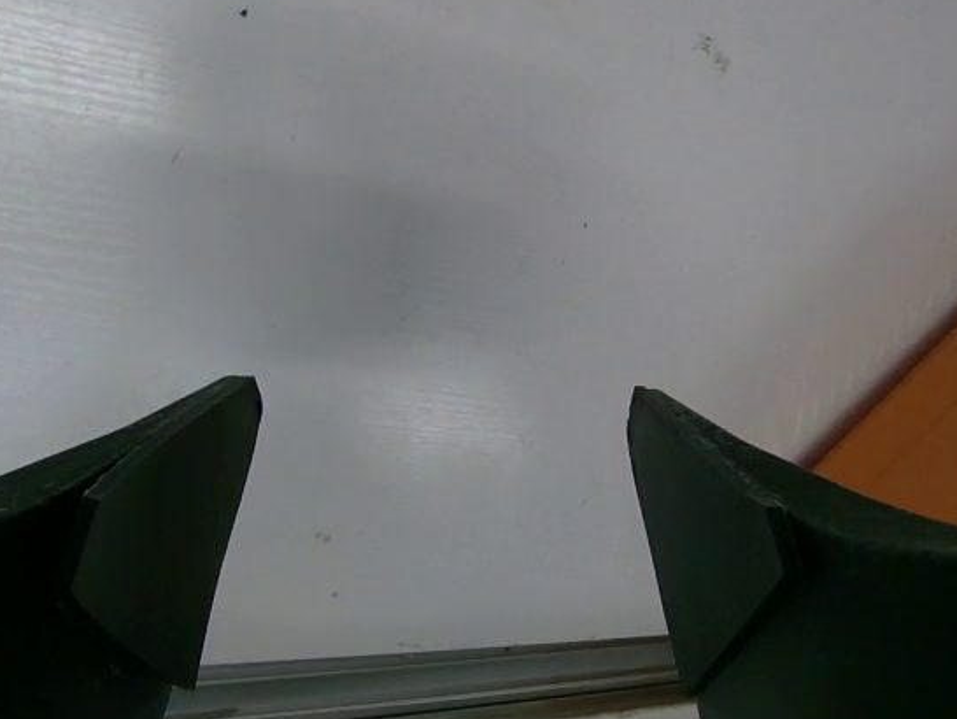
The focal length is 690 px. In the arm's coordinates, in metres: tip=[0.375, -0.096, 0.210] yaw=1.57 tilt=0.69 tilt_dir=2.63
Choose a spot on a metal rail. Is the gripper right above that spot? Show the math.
Metal rail: at (460, 690)
Where the gripper would land: (302, 243)
Gap right in the image ≈ 0.085 m
Gap up in the image ≈ -0.311 m
Image right, in the arm's axes = (cos(yaw), sin(yaw)) = (cos(1.57), sin(1.57)) = (0.001, 1.000)
Image up, in the arm's axes = (-sin(yaw), cos(yaw)) = (-1.000, 0.001)
Move = gap right × image right + gap up × image up = 0.085 × (0.001, 1.000) + (-0.311) × (-1.000, 0.001) = (0.311, 0.085) m
Goal = tip + move = (0.375, -0.096) + (0.311, 0.085) = (0.686, -0.011) m
Distance to move = √(0.311² + 0.085²) = 0.322 m
Lined up (within 0.02 m)? 0.322 ≥ 0.02, so no
